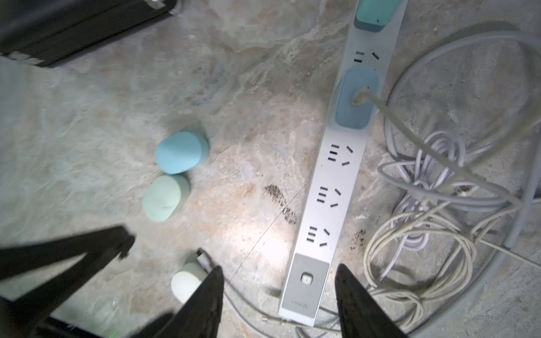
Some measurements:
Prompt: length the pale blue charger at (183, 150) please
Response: 6.1 centimetres

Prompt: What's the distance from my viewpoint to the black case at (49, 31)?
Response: 20.0 centimetres

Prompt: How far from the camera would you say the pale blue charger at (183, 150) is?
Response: 21.6 centimetres

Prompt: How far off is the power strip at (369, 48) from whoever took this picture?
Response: 17.7 centimetres

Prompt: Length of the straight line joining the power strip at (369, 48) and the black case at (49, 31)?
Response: 32.7 centimetres

